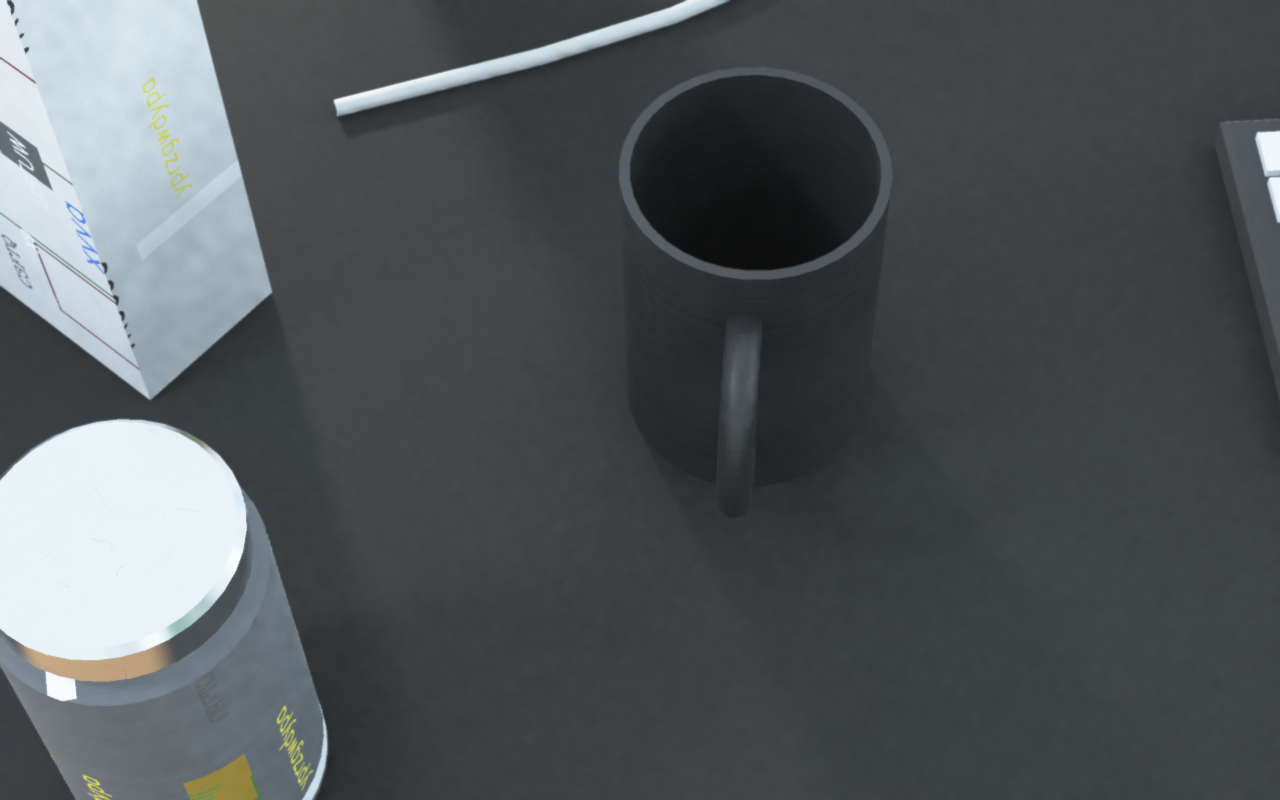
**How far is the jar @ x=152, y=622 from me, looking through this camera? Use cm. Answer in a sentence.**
That's 50.9 cm.

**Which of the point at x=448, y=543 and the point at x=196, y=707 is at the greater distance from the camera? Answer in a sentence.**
I'd go with the point at x=448, y=543.

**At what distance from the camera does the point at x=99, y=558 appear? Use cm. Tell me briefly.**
Maybe 51.9 cm.

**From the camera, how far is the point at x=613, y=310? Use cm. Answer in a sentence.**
It's about 71.8 cm away.

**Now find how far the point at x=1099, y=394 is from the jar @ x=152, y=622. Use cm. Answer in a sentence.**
That's roughly 32.1 cm.

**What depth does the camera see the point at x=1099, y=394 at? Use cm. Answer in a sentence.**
The depth is 69.8 cm.

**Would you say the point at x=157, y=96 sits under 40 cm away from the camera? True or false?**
false

